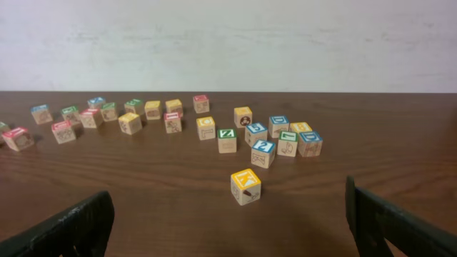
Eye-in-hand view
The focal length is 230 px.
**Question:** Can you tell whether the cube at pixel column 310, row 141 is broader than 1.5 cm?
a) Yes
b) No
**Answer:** a

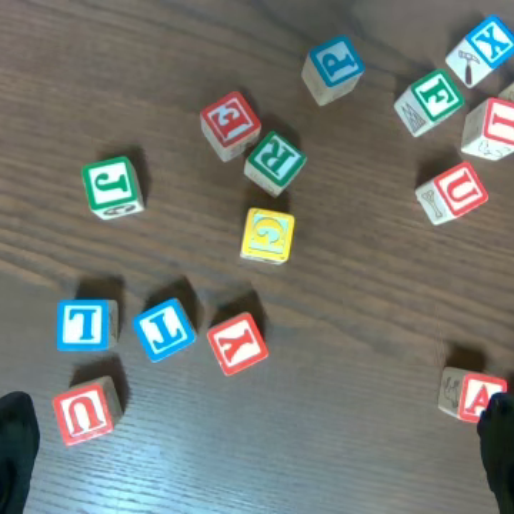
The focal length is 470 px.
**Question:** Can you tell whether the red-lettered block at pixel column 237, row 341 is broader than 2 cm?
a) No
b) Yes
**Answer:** b

